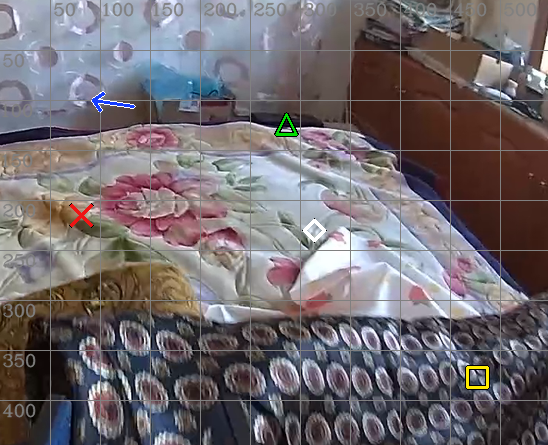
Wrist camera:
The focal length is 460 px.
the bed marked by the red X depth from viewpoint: 31.2 inches
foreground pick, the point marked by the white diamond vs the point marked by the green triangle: the point marked by the white diamond
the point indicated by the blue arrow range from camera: 64.5 inches
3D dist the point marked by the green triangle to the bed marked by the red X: 34.9 inches
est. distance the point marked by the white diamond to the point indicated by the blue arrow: 45.8 inches
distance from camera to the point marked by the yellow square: 9.7 inches
